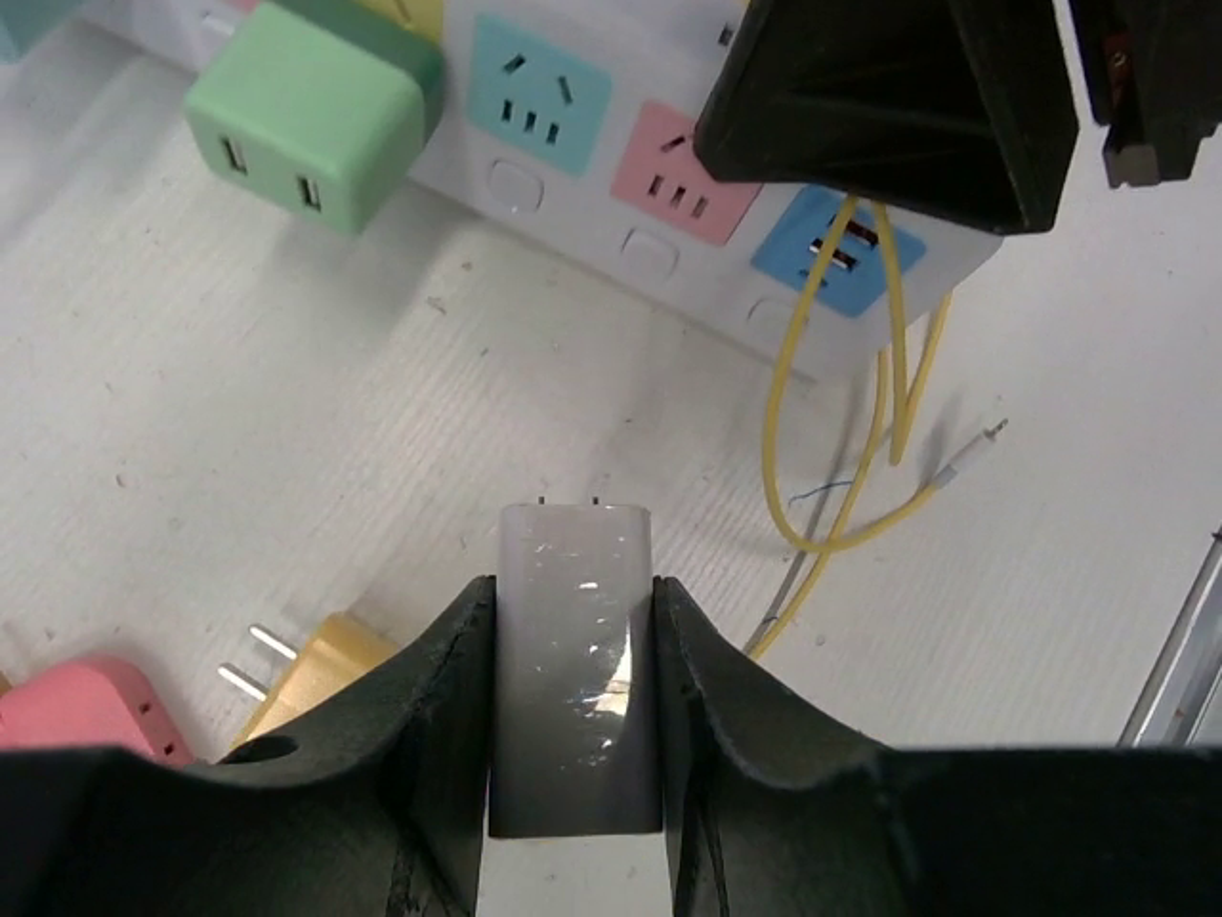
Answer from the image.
Operator: In this image, which is closer: the yellow plug at (325, 665) or the white plug at (577, 705)?
Robot: the white plug
Operator: In this image, which is closer: the strip or the green plug at (306, 113)?
Robot: the green plug
Operator: What's the range from the camera to the pink plug at (77, 703)? No need to be exact.
Robot: 183 millimetres
Operator: For my lab report, what is the width of the white plug at (577, 705)? No need to be exact.
Robot: 26 millimetres
